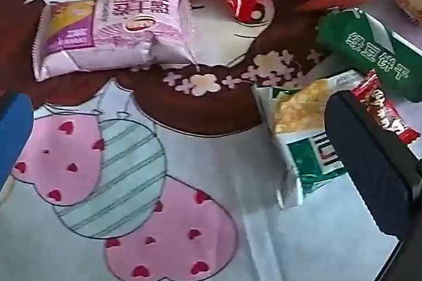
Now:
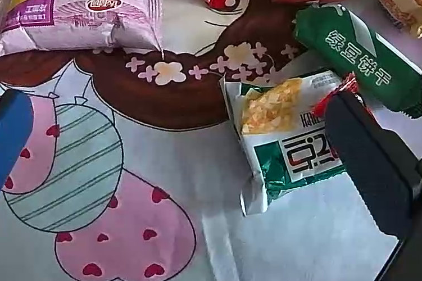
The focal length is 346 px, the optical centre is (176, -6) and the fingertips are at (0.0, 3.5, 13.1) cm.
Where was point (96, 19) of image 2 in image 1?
[134, 39]
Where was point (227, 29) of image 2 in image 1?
[256, 40]
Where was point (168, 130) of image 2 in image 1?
[206, 136]
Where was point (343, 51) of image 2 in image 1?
[363, 51]
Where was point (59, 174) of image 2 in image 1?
[107, 184]
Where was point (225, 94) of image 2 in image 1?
[258, 99]
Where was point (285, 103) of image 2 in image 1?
[313, 102]
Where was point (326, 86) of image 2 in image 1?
[350, 84]
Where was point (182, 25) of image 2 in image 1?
[214, 39]
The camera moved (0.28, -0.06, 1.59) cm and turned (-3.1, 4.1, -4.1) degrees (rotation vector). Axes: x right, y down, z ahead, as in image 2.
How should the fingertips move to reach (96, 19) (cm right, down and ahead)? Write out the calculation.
Same point in image 1: (134, 39)
Lens distortion: too large to triangulate
Estimated depth ≈ 17.8 cm
Right of the camera = (x − centre x) × depth ÷ focal length = (96 − 176) × 17.8 ÷ 346 = -4.1 cm
Down from the camera = (y − centre y) × depth ÷ focal length = (19 − (-6)) × 17.8 ÷ 346 = 1.3 cm
Offset = (right, down, depth) − fingertips = (-4.1, 1.3, 17.8) − (0.0, 3.5, 13.1) = (-4.1, -2.2, 4.7) cm
Between the fingers? no
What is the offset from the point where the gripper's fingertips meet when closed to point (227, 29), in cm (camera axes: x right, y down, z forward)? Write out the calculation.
Same point in image 1: (256, 40)
Lens distortion: small
Corrected for the turn = (256, 40) rotated by (3.1, -4.1, 4.1) degrees = (227, 25)
Shift in y = 25 − 29 = -4 px, too small to triangulate
Estimated depth ≈ 20.3 cm
Right of the camera = (x − centre x) × depth ÷ focal length = (227 − 176) × 20.3 ÷ 346 = 3.0 cm
Down from the camera = (y − centre y) × depth ÷ focal length = (29 − (-6)) × 20.3 ÷ 346 = 2.1 cm
Offset = (right, down, depth) − fingertips = (3.0, 2.1, 20.3) − (0.0, 3.5, 13.1) = (3.0, -1.4, 7.2) cm
Between the fingers? no
